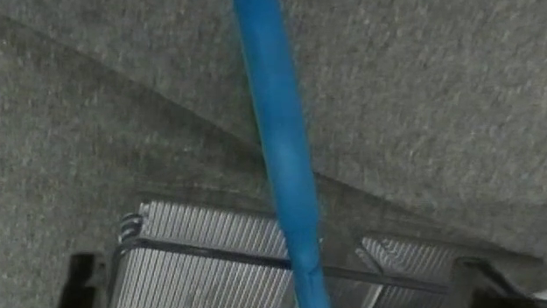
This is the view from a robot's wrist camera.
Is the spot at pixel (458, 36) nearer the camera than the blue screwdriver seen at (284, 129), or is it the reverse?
The blue screwdriver seen at (284, 129).
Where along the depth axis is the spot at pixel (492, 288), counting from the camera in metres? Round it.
0.15 meters.
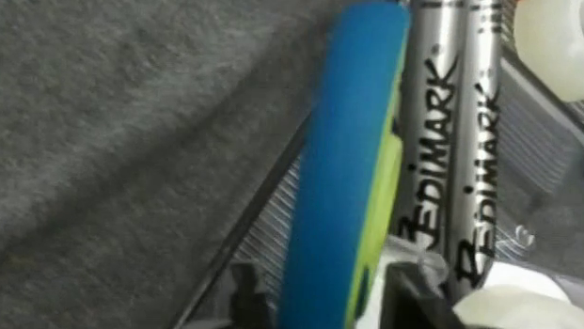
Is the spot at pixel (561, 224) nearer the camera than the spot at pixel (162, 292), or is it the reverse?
The spot at pixel (162, 292).
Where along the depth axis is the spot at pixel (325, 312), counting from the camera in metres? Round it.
0.13 meters.
